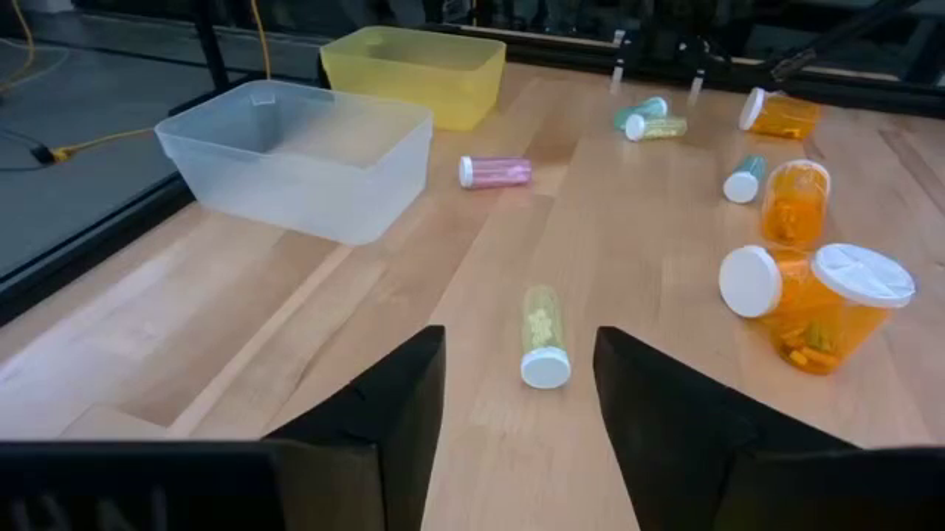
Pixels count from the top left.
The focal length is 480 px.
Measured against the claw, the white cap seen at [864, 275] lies right.
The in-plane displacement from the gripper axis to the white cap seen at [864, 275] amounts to 19.4 centimetres to the right and 3.2 centimetres down.
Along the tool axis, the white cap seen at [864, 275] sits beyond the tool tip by 13.8 centimetres.
